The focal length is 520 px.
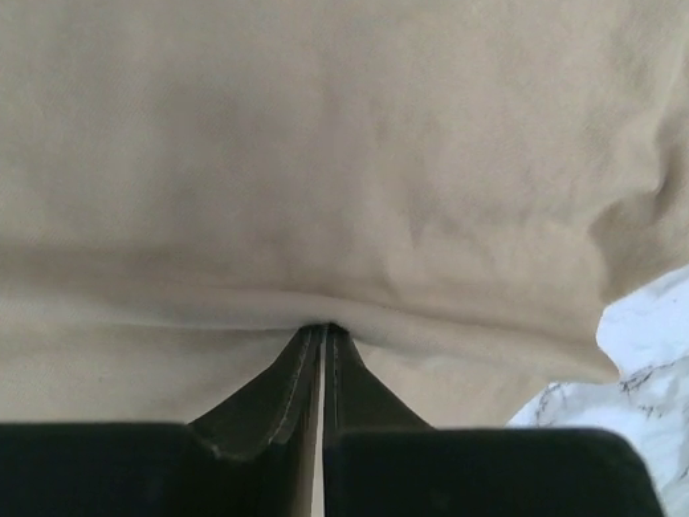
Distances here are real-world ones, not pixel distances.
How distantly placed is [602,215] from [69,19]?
145 mm

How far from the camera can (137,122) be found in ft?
0.382

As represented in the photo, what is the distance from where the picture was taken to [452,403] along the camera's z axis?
0.179 metres

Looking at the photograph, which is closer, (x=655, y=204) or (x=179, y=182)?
(x=179, y=182)

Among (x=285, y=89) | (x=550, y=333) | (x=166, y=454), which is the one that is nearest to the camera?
(x=166, y=454)

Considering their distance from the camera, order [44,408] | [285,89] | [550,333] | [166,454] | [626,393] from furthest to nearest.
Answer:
[626,393]
[550,333]
[44,408]
[285,89]
[166,454]

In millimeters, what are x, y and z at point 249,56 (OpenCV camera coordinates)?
(-21, -45, 115)

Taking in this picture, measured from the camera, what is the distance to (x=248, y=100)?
119mm

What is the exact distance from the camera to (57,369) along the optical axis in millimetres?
139

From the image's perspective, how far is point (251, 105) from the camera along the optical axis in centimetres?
12.0

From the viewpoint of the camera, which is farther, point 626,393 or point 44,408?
point 626,393

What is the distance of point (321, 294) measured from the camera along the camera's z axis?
0.146m

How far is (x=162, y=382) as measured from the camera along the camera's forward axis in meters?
0.148

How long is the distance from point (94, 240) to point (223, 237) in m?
0.031

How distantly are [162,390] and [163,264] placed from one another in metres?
0.041

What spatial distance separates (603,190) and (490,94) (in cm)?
4.7

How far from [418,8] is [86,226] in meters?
0.093

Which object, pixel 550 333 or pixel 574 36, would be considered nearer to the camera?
pixel 574 36

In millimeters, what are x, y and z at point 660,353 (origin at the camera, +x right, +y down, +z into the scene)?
(117, 35, 190)

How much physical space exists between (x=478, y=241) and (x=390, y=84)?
0.171 ft

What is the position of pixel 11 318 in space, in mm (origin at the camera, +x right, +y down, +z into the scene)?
(-83, 15, 128)

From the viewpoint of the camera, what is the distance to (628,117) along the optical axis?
140 mm

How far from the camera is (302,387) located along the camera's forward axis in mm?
95
